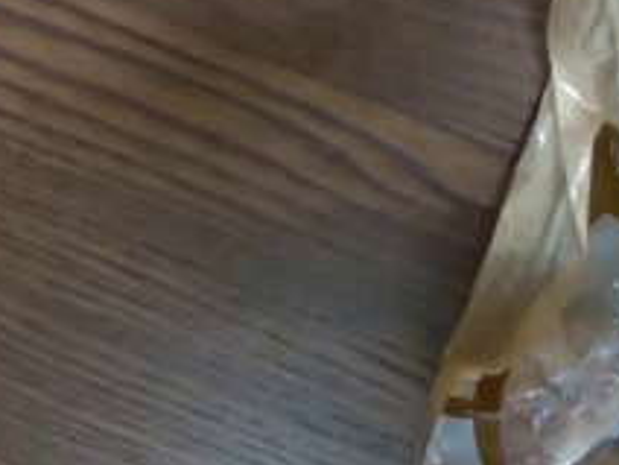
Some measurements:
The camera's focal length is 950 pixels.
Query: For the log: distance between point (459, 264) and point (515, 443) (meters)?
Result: Approximately 0.04 meters
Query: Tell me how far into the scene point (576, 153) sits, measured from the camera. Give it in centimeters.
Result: Approximately 19 centimeters
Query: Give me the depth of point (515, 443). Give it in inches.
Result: Approximately 7 inches
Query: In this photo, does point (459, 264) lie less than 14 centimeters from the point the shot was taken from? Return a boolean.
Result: False
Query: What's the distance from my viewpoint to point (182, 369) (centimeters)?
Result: Approximately 24 centimeters
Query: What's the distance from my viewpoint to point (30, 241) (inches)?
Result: Approximately 9 inches
